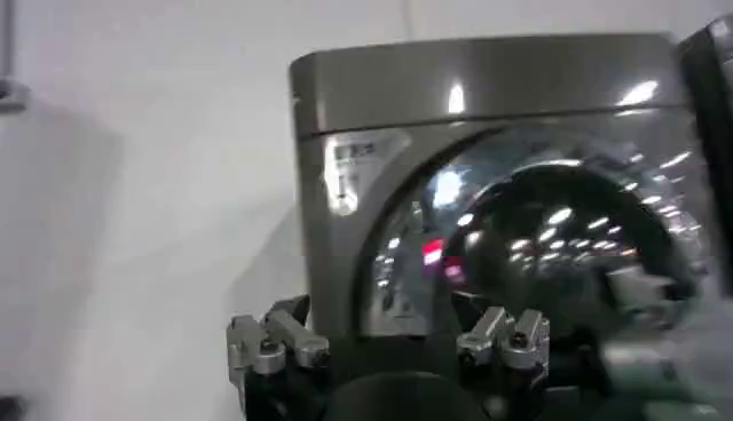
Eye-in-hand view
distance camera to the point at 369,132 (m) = 0.561
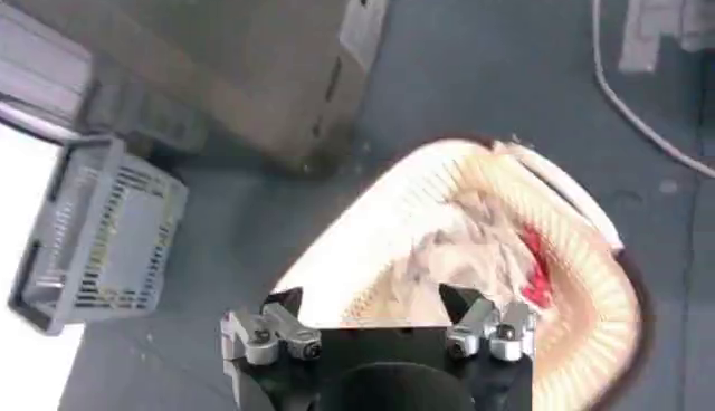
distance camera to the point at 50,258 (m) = 0.912
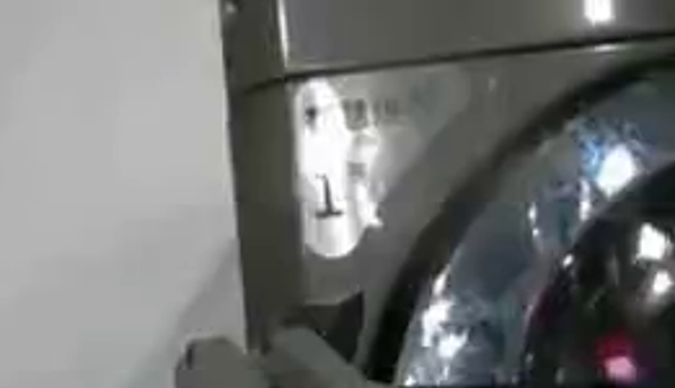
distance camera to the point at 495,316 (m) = 0.574
